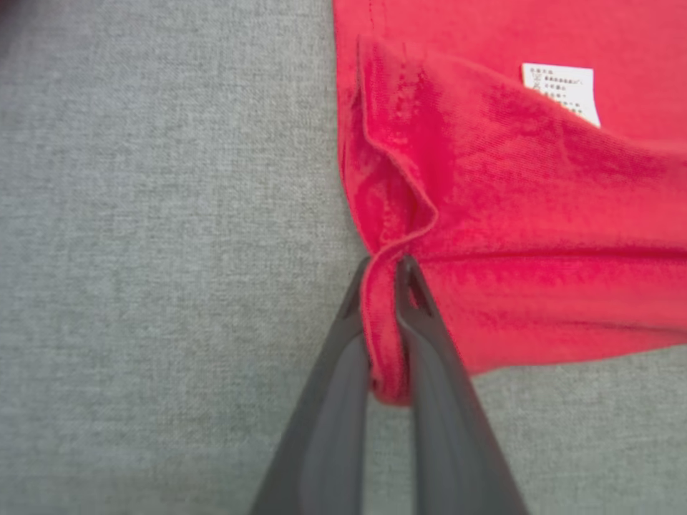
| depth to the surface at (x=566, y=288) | 0.10 metres |
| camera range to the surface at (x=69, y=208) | 0.10 metres |
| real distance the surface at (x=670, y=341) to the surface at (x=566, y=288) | 0.04 metres |
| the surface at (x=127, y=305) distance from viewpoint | 0.10 metres |
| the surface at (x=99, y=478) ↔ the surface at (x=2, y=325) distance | 0.05 metres |
